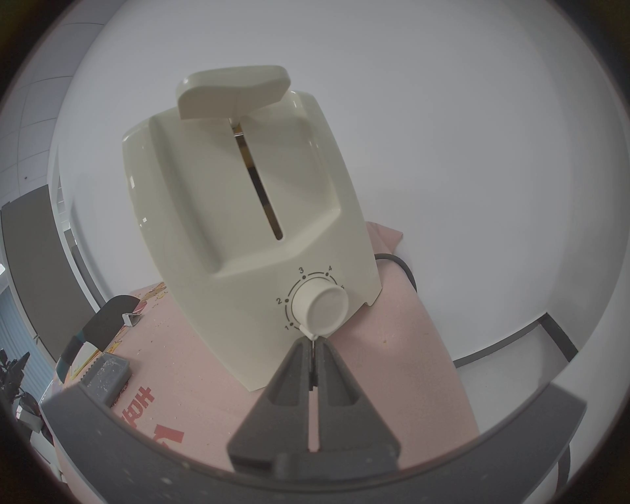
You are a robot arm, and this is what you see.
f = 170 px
**Question:** Which is closer: the surface at <305, 224>, the surface at <420, 259>?
Options: the surface at <420, 259> | the surface at <305, 224>
**Answer:** the surface at <305, 224>

**Question:** From the camera, how far is the surface at <388, 214>?
Options: 0.197 m | 0.331 m
**Answer:** 0.331 m

**Question:** The surface at <282, 112> and the surface at <357, 251>: which one is nearer to the camera?
Options: the surface at <282, 112> | the surface at <357, 251>
**Answer:** the surface at <282, 112>

